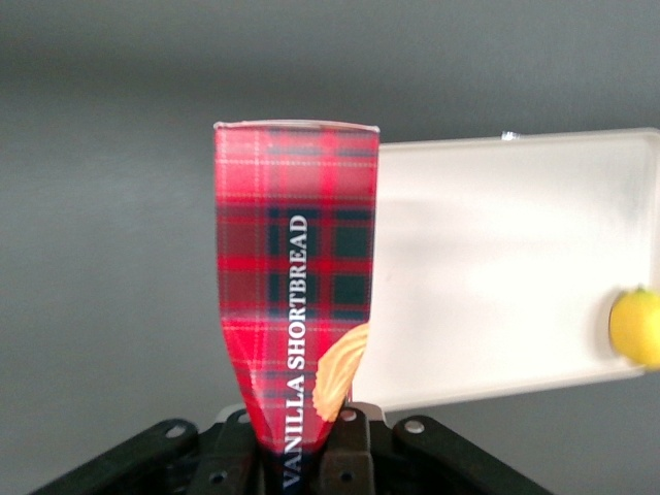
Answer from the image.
does point [629, 460] exceed 1 meter in distance from the camera
Answer: No
What's the depth to point [546, 447]? Reply in plain English.
Answer: 0.461 meters, roughly.
Point [195, 109] is how far from the camera? Reply in plain English.
Answer: The depth is 0.359 meters.
How far into the scene is point [614, 119], counting from the camera? Reply in plain English.
Answer: Depth: 0.413 meters.
Judging from the image, how far is point [580, 117] from point [546, 447]? Reply in plain English.
Answer: They're about 0.369 meters apart.
Determine whether point [300, 18] or point [582, 177] is closer to the camera. Reply in plain English.
Answer: Point [300, 18] is closer.
dist point [629, 460] to point [195, 109]? Reply in plain English.
Answer: They're about 0.622 meters apart.
Estimate depth: point [580, 117]. Reply in plain English.
Answer: 0.407 meters from the camera.
